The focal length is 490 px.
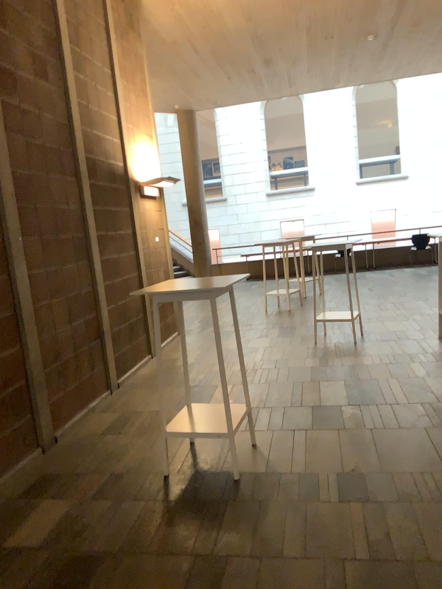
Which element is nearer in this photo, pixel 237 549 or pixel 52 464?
pixel 237 549

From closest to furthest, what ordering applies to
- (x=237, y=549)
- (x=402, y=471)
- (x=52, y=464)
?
(x=237, y=549) < (x=402, y=471) < (x=52, y=464)

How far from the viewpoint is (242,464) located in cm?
307

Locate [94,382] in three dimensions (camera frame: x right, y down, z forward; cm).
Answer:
(-118, 82, 449)

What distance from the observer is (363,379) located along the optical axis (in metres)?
4.39

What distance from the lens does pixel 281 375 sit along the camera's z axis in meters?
4.77

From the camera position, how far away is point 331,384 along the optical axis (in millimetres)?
4371

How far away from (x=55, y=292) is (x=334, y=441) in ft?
7.93

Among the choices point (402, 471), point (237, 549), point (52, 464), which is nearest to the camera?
point (237, 549)

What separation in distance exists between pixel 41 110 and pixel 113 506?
121 inches

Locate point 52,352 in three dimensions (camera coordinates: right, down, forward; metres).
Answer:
(-1.32, 0.46, 3.81)

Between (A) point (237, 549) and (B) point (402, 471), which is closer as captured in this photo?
(A) point (237, 549)

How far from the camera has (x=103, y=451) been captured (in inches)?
137

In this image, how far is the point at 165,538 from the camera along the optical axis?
242cm

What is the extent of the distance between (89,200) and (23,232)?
4.21 feet

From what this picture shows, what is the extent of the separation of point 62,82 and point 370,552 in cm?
434

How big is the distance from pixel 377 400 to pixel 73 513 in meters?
2.41

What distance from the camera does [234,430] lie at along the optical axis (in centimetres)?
296

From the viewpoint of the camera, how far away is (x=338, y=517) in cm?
244

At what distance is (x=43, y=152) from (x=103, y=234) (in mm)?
1193

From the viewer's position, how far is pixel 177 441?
3.16 meters

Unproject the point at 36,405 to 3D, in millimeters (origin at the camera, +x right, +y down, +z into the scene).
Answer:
(-1343, 814, 3529)
